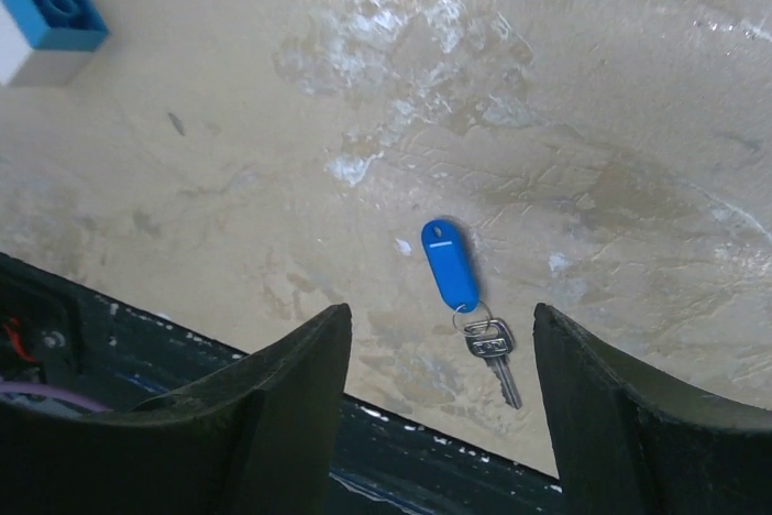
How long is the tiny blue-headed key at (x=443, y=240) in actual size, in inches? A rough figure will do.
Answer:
Measured end to end, the tiny blue-headed key at (x=443, y=240) is approximately 2 inches.
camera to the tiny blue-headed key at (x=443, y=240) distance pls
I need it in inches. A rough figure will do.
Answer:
The camera is separated from the tiny blue-headed key at (x=443, y=240) by 9 inches.
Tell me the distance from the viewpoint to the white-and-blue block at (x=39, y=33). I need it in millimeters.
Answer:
From where the picture was taken, the white-and-blue block at (x=39, y=33) is about 238 millimeters away.
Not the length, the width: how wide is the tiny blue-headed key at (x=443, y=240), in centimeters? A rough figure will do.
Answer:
The tiny blue-headed key at (x=443, y=240) is approximately 2 centimeters in width.
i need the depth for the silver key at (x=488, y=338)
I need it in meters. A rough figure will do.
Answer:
The silver key at (x=488, y=338) lies at roughly 0.24 meters from the camera.
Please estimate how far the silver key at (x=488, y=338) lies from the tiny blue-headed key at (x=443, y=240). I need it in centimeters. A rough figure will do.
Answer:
A straight line from the silver key at (x=488, y=338) to the tiny blue-headed key at (x=443, y=240) would be 6 centimeters long.
